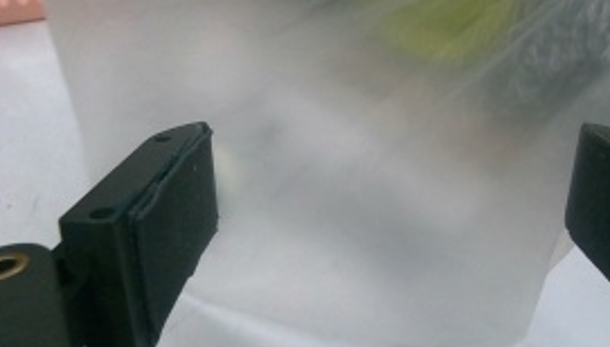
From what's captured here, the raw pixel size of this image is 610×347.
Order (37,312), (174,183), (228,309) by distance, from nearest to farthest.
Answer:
(37,312)
(174,183)
(228,309)

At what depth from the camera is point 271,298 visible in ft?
0.807

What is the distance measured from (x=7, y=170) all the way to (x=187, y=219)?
0.252m

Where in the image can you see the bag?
(383, 93)

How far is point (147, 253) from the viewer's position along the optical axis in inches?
2.93

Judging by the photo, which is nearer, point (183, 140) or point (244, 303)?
point (183, 140)

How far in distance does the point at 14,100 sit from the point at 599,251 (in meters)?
0.364

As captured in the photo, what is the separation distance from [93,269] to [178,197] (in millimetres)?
20

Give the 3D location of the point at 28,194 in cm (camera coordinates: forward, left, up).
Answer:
(28.3, 15.0, -1.1)

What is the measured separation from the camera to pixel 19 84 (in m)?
0.358

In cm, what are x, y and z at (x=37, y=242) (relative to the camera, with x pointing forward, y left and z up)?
(26.2, 13.3, -3.4)

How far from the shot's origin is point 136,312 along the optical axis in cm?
7.3

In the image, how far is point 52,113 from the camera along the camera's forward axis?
341mm

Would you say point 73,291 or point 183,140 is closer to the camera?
point 73,291

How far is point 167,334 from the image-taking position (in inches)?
9.33

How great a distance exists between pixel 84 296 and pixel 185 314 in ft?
0.610

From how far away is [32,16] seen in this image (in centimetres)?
42.4

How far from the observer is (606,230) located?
0.278ft
